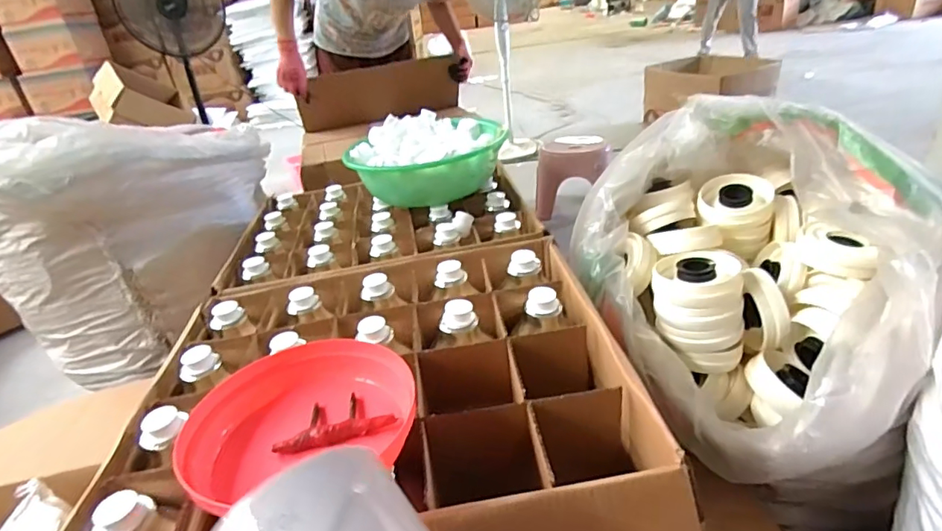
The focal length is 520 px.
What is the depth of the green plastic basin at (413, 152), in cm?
116.9
